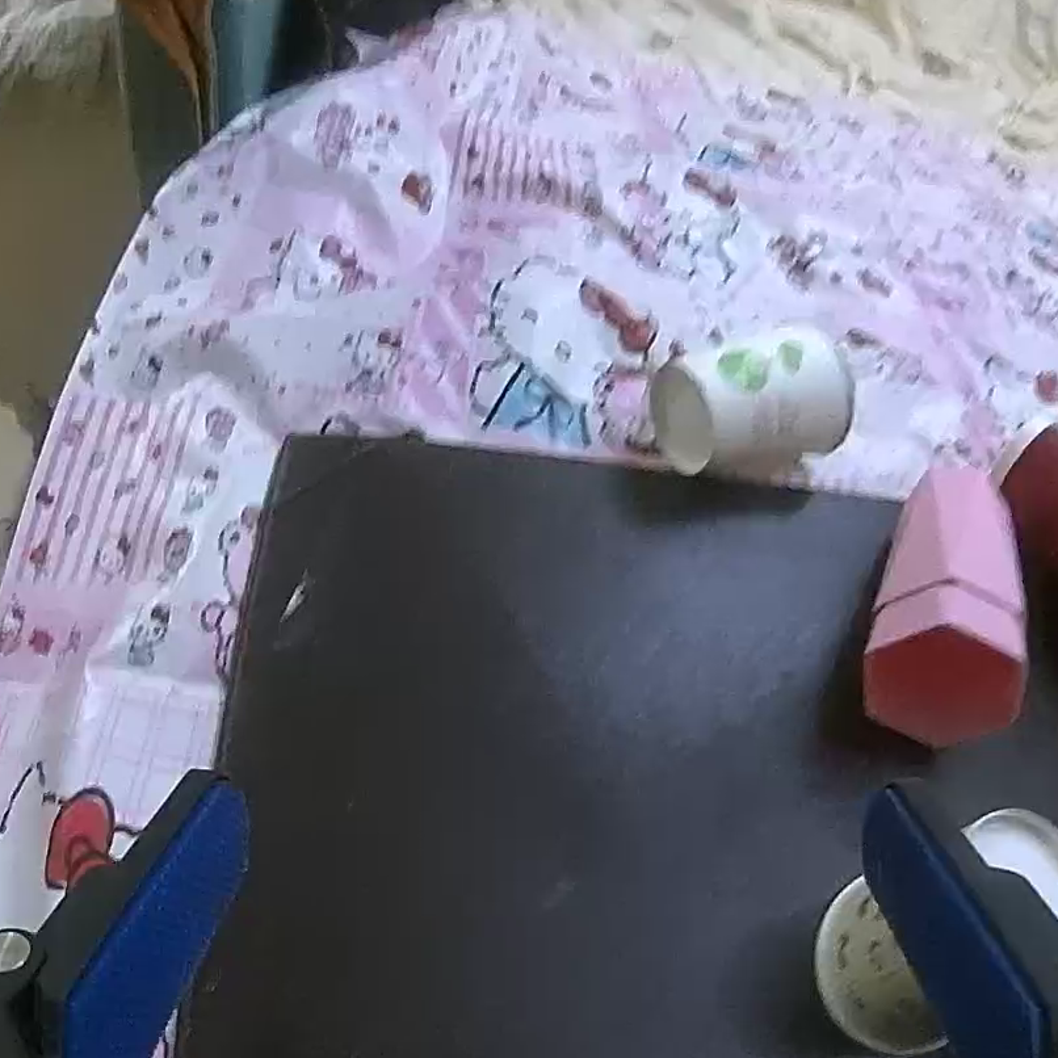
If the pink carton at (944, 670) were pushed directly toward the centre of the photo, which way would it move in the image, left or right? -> left
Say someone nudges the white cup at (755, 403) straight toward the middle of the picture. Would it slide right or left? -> left
